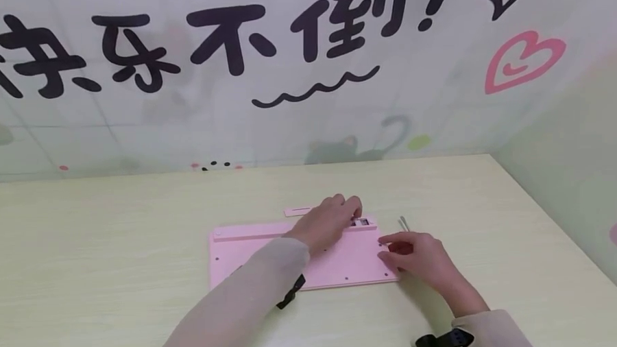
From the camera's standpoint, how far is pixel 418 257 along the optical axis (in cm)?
44.4

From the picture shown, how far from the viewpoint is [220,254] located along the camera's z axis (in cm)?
45.9

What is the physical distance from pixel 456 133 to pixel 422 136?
0.215 ft

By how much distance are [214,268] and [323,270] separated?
0.160m

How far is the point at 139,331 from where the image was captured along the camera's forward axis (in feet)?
1.152

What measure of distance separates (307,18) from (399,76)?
0.654 ft

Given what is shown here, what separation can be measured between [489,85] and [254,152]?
1.362 ft

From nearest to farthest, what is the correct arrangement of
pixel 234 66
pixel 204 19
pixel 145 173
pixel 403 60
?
pixel 204 19 → pixel 234 66 → pixel 403 60 → pixel 145 173

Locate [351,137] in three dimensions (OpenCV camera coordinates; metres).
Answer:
(0.077, -0.072, 0.614)

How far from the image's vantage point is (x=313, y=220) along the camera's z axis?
17.18 inches

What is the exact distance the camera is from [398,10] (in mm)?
446

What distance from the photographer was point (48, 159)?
1.627ft

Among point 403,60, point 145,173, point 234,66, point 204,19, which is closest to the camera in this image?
point 204,19

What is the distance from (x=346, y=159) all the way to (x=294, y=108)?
187 mm

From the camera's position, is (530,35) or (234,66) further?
(530,35)

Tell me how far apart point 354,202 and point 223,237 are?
0.207 metres

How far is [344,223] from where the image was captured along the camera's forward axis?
0.455 meters

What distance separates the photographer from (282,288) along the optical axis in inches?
13.83

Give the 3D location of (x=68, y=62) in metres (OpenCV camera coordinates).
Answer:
(-0.302, -0.155, 0.376)

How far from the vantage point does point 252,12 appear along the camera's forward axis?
0.386 meters

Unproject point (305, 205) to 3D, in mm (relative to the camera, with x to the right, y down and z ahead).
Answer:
(-7, 64, 569)

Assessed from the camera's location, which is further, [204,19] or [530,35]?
[530,35]

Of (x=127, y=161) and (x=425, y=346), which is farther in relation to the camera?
(x=127, y=161)
